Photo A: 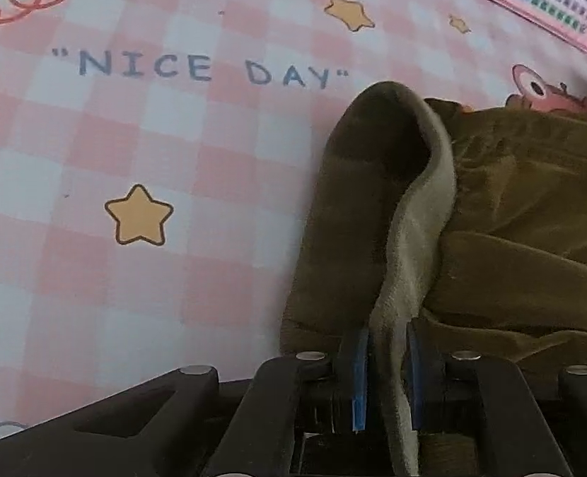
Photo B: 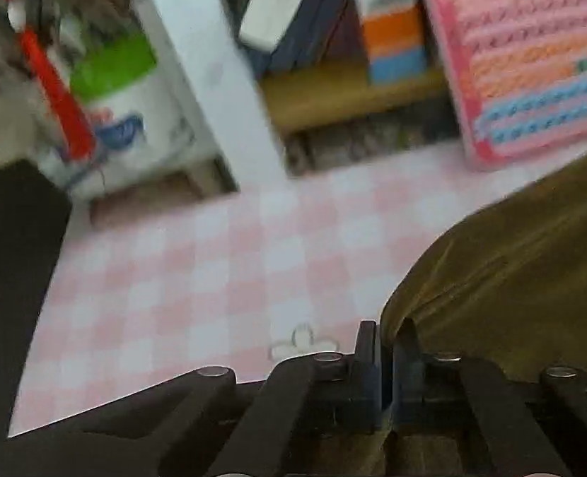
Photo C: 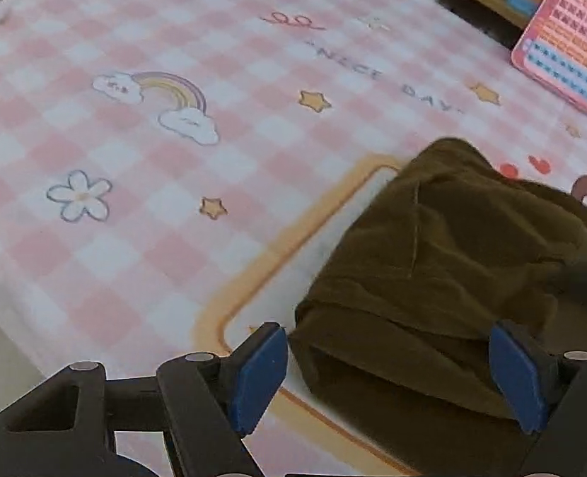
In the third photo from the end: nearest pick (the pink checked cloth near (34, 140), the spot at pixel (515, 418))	the spot at pixel (515, 418)
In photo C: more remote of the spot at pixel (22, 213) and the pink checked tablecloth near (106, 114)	the pink checked tablecloth near (106, 114)
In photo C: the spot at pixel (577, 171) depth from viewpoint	447 mm
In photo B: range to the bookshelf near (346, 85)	393 mm
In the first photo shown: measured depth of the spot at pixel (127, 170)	198 mm
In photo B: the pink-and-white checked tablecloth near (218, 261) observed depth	356 mm
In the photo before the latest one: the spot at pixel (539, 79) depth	319 mm
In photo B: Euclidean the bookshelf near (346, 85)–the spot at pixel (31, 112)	327 mm
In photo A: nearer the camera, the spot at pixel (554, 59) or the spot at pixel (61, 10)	the spot at pixel (61, 10)
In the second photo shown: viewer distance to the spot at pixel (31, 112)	487 mm
